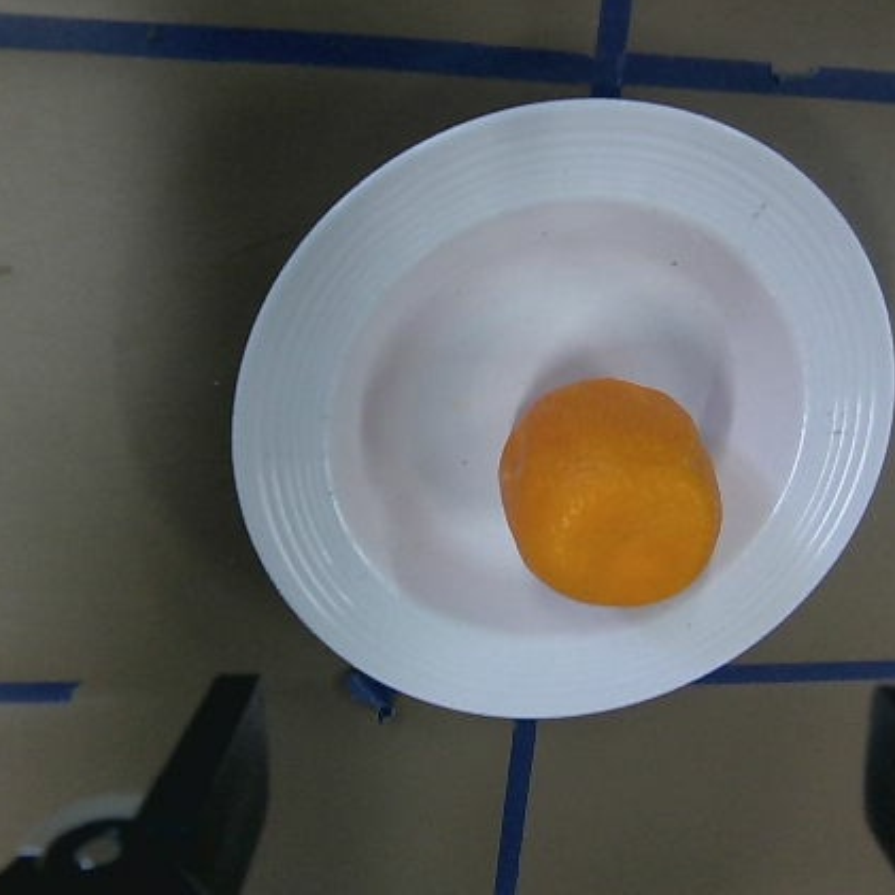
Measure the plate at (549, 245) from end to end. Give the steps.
True span ≈ 21.9 cm
Opposite edges: (261, 560), (866, 257)
Span in the image = √((866 − 261)² + (560 − 257)²) = 677 px
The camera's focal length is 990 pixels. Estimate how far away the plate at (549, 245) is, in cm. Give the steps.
Distance from the camera = focal length × true span / span in the image = 990 × 21.9 / 677 = 32.0 cm
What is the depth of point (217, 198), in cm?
31.3
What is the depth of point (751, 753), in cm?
43.2
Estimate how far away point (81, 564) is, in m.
0.356
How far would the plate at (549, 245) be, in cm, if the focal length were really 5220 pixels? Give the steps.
Distance from the camera = focal length × true span / span in the image = 5220 × 21.9 / 677 = 168.9 cm
